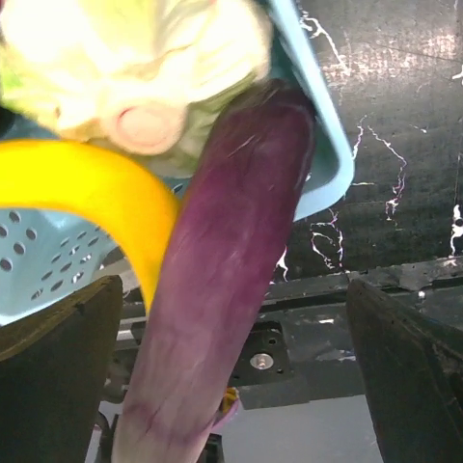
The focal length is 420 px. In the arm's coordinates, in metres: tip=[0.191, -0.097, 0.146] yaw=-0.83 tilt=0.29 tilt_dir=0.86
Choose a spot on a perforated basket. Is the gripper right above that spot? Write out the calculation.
Perforated basket: pixel (14, 258)
Spot straight below the gripper: (231, 285)
Error right in the image: about -0.133 m
Error up in the image: about -0.051 m (measured in the arm's xy plane; from this camera angle, the point appears above the landing spot)
Image right, in the arm's axes = (cos(yaw), sin(yaw)) = (cos(-0.83), sin(-0.83)) = (0.675, -0.738)
Image up, in the arm's axes = (-sin(yaw), cos(yaw)) = (0.738, 0.675)
Move = error right * image right + error up * image up = -0.133 * (0.675, -0.738) + (-0.051) * (0.738, 0.675) = (-0.127, 0.064) m
Target = tip + move = (0.191, -0.097) + (-0.127, 0.064) = (0.064, -0.033) m
Distance to move = sqrt((-0.127)^2 + 0.064^2) = 0.142 m
Lined up (within 0.02 m)? 0.142 >= 0.02, so no
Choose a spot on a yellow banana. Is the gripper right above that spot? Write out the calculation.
Yellow banana: pixel (73, 177)
Spot straight below the gripper: (231, 285)
Error right in the image: about -0.070 m
Error up in the image: about 0.018 m
Image right, in the arm's axes = (cos(yaw), sin(yaw)) = (cos(-0.83), sin(-0.83)) = (0.675, -0.738)
Image up, in the arm's axes = (-sin(yaw), cos(yaw)) = (0.738, 0.675)
Move = error right * image right + error up * image up = -0.070 * (0.675, -0.738) + 0.018 * (0.738, 0.675) = (-0.034, 0.064) m
Target = tip + move = (0.191, -0.097) + (-0.034, 0.064) = (0.157, -0.033) m
Distance to move = sqrt((-0.034)^2 + 0.064^2) = 0.072 m
Lined up (within 0.02 m)? 0.072 >= 0.02, so no
